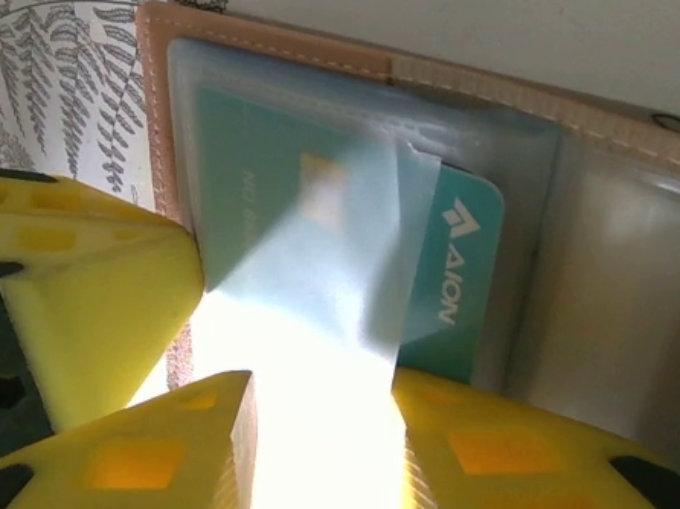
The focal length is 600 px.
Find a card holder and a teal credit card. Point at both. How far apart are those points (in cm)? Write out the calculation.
Card holder: at (648, 326), depth ~ 7.3 cm
Teal credit card: at (452, 285), depth ~ 8.1 cm
Difference in the image plane ~ 2.3 cm
Depth difference = 8.1 - 7.3 = 0.8 cm
Total distance = sqrt(difference in the image plane**2 + depth difference**2) = sqrt(2.3**2 + 0.8**2) = 2.4 cm
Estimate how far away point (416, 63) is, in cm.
8.3
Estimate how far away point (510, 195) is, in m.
0.075
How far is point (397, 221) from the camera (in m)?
0.084
